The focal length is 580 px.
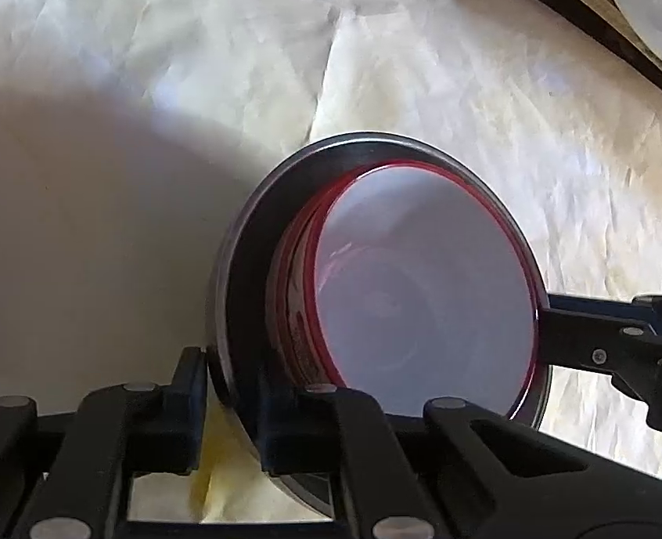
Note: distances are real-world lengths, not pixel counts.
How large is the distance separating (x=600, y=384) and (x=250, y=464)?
19.5 cm

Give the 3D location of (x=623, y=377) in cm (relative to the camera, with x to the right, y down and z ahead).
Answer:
(9.6, 3.6, 17.2)

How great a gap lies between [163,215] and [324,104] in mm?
89

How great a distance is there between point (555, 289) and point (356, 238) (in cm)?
16.2

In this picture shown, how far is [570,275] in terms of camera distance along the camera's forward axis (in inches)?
11.52

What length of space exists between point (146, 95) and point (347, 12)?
0.386 ft

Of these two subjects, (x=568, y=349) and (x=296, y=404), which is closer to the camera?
(x=296, y=404)

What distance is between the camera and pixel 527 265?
0.185m

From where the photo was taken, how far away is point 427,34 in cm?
29.2

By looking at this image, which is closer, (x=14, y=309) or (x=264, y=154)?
(x=14, y=309)

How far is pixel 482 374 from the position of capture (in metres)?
0.171

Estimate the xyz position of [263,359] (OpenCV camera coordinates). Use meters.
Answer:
(-0.016, 0.022, 0.143)

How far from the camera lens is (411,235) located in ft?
0.564

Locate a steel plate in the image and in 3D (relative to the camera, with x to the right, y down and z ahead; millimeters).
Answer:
[266, 201], at (-17, -18, 156)

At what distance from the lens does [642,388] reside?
0.162 meters

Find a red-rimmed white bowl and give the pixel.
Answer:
[422, 287]

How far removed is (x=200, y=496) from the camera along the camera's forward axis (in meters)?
0.173

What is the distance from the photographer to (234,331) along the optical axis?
0.466ft
